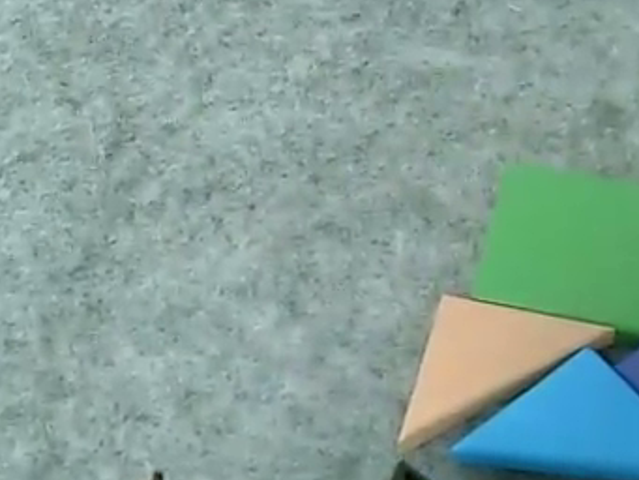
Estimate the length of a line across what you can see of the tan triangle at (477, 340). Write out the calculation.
Actual span ~ 2.3 cm
Edge pixels: (452, 295), (509, 396)
Span in pixels = sqrt((509 - 452)**2 + (396 - 295)**2) = 116 px
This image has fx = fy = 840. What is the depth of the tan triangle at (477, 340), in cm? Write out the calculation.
Distance = focal length * actual span / span in pixels = 840 * 2.3 / 116 = 16.7 cm
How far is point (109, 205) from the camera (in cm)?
20.7
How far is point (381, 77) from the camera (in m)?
0.204
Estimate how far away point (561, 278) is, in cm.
16.4
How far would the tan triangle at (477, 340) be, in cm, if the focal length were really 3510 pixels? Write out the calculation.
Distance = focal length * actual span / span in pixels = 3510 * 2.3 / 116 = 69.6 cm
